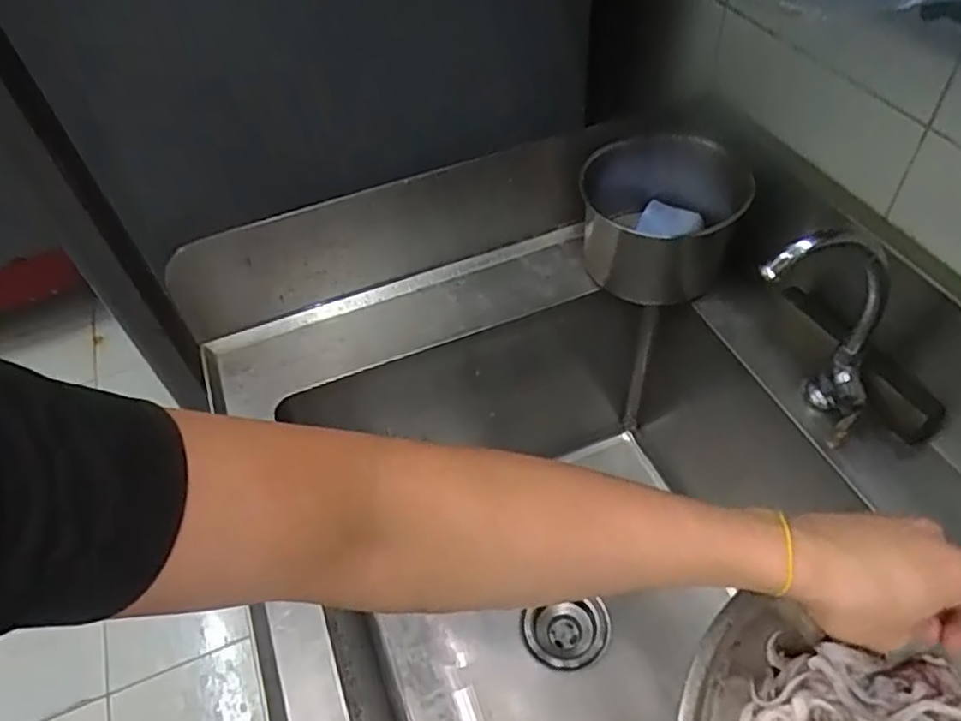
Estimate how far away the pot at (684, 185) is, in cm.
85.9
